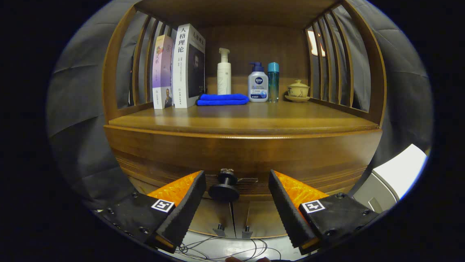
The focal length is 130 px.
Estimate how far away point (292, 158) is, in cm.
15.5
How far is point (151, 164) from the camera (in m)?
0.167
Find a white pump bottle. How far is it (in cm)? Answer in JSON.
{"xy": [224, 66], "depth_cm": 36.2}
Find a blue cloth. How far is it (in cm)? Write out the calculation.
Position in the image: (206, 96)
Edge pixels: (200, 96), (247, 97)
Apparent size = √((247 − 200)² + (97 − 96)²) = 47 px
Actual size ≈ 12.3 cm
Depth = focal length × actual size / apparent size = 130 × 12.3 / 47 = 34.0 cm
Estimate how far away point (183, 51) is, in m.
0.263
